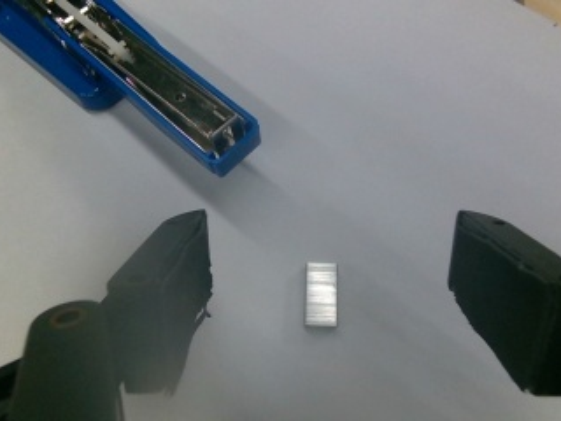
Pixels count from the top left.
Question: Any idea how far the point at (125, 53) is from the point at (440, 178)?
Options: 14.6 cm | 41.8 cm | 70.6 cm | 24.7 cm
Answer: 14.6 cm

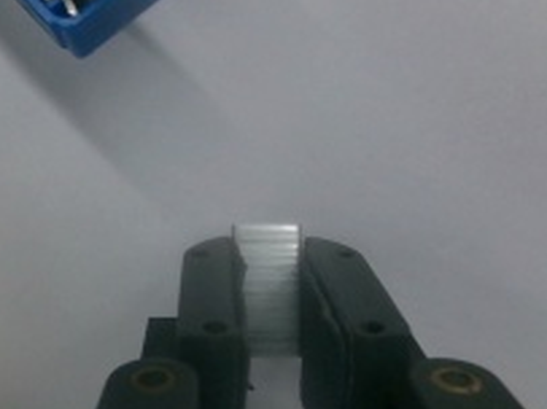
Question: Any idea how far the point at (432, 90) is from the point at (370, 375)?
Options: 0.9 cm | 8.3 cm | 1.9 cm | 3.9 cm
Answer: 8.3 cm

